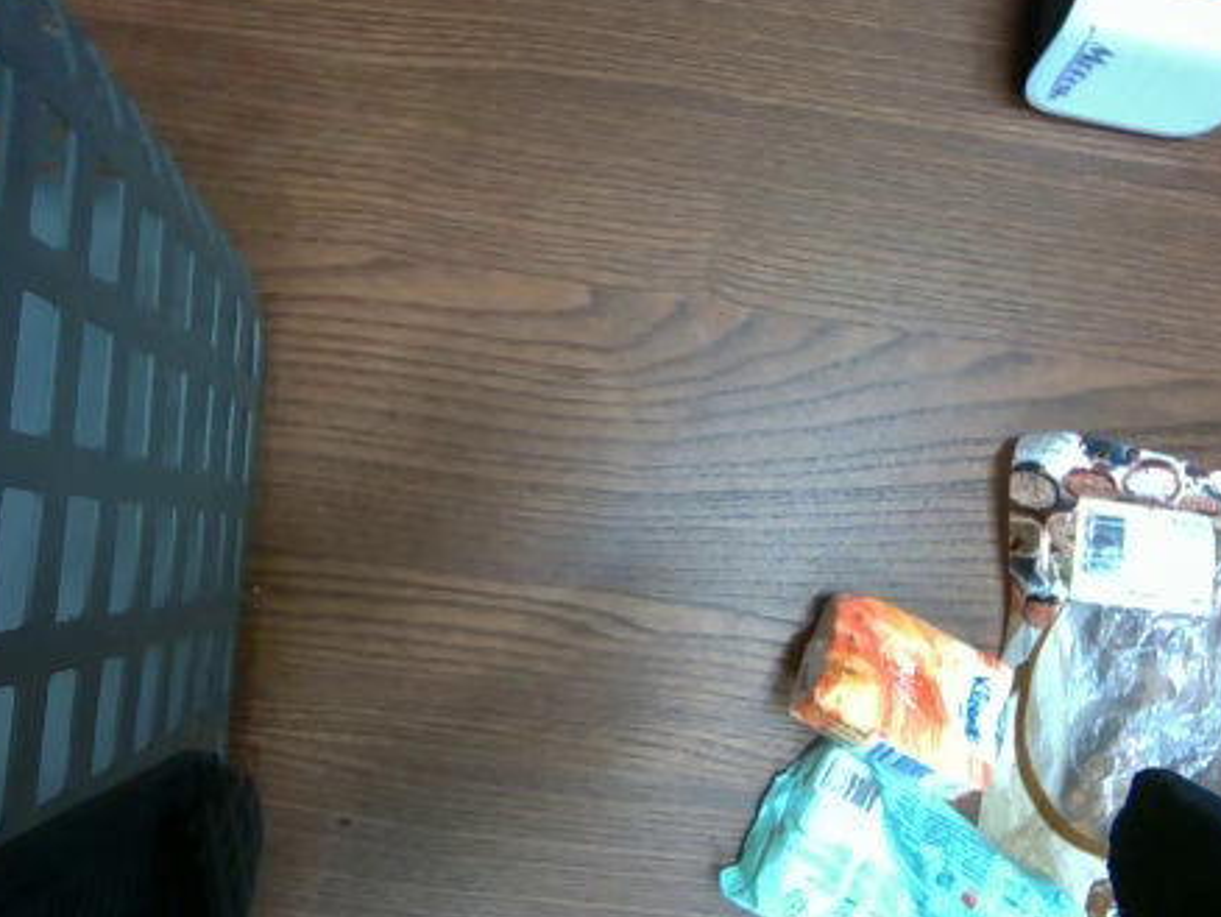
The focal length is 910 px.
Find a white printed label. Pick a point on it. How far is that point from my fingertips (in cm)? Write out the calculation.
Where the fingertips would meet: pixel (669, 806), depth: about 9.5 cm
White printed label: pixel (1141, 556), depth: about 34.2 cm
Forward = object depth - fingertip depth = 34.2 - 9.5 = 24.7 cm
Right of the fingertips: about 17.6 cm
Down from the fingertips: about -0.7 cm
Straight-line distance = sqrt(forward^2 + right^2 + down^2) = sqrt(24.7^2 + 17.6^2 + (-0.7)^2) = 30.3 cm
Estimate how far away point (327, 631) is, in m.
0.348
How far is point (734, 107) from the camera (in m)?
0.379
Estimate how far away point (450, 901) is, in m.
0.345
